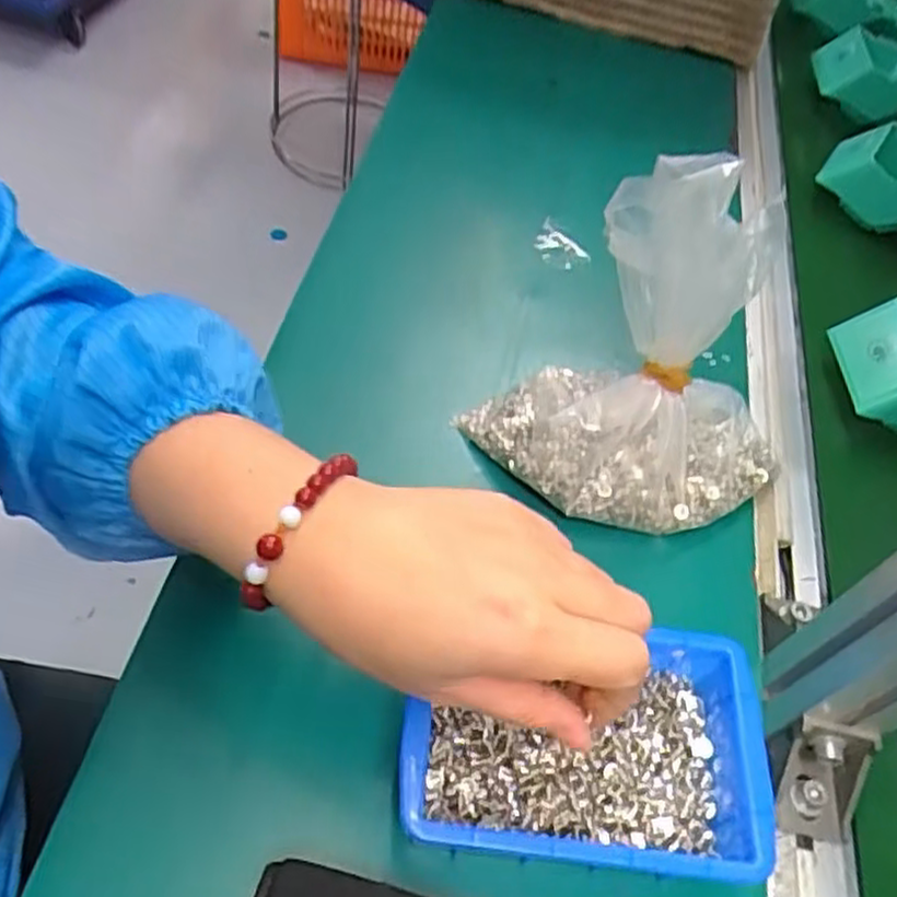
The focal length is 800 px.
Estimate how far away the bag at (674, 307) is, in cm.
41.7
